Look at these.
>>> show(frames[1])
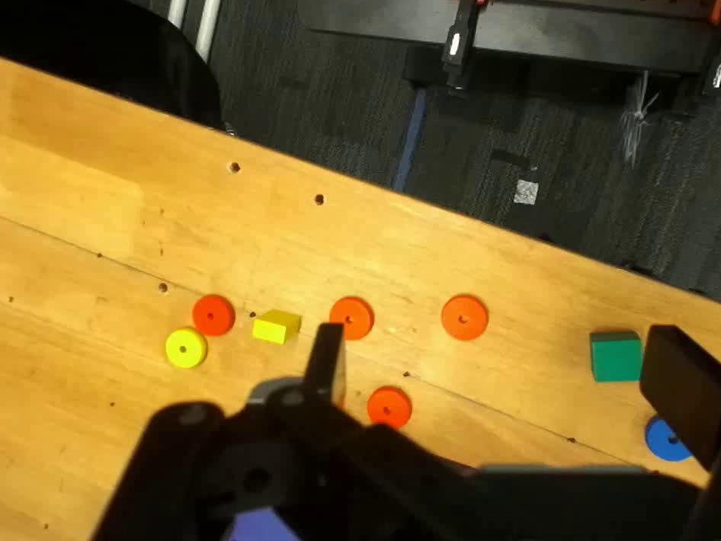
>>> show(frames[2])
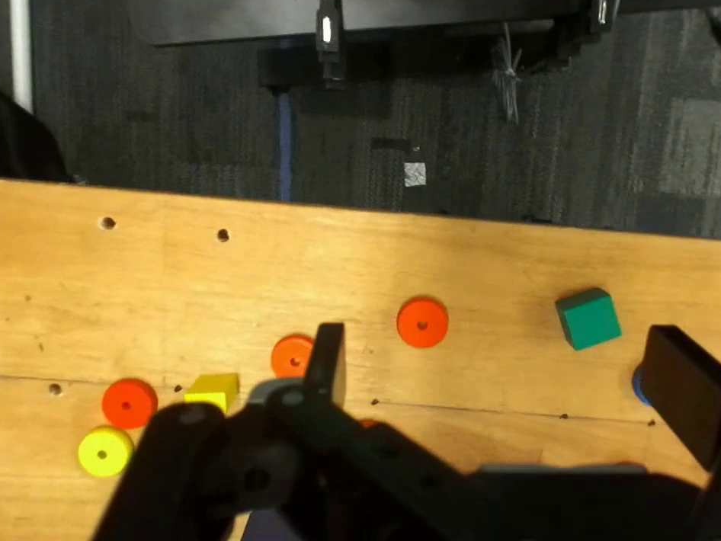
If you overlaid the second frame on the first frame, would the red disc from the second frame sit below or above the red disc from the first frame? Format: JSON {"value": "below"}
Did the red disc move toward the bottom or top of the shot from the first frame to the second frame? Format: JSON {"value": "bottom"}
